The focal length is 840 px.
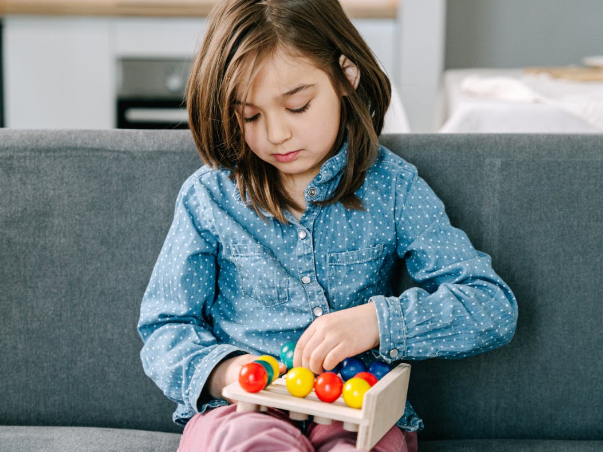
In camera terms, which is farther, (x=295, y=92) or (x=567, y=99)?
(x=567, y=99)

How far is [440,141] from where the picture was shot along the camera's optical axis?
1265mm

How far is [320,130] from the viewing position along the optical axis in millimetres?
1083

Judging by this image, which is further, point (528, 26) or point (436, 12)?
point (528, 26)

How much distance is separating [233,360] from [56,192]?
417 millimetres

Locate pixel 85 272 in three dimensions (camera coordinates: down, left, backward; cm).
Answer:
(7, 33, -127)

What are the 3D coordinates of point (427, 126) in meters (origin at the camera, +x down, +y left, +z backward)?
(-0.42, -0.53, -3.56)

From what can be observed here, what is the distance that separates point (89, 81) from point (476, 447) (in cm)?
286

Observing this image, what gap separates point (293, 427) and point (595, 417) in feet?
1.68

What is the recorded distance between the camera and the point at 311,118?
42.3 inches

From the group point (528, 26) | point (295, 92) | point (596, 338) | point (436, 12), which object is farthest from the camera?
point (528, 26)

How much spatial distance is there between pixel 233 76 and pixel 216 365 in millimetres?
361

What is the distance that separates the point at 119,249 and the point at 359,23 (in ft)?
8.32

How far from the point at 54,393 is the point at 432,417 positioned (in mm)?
573

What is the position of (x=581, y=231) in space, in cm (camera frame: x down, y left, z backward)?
(1, -41, -124)

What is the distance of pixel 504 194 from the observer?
1250mm

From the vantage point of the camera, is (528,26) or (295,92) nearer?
(295,92)

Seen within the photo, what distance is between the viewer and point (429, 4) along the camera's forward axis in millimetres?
3400

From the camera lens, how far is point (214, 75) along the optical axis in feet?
3.50

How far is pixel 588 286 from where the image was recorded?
125 cm

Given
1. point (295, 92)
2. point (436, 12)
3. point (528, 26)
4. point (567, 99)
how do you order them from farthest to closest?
point (528, 26) > point (436, 12) > point (567, 99) > point (295, 92)

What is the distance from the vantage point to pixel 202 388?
41.5 inches

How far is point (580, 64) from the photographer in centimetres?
414
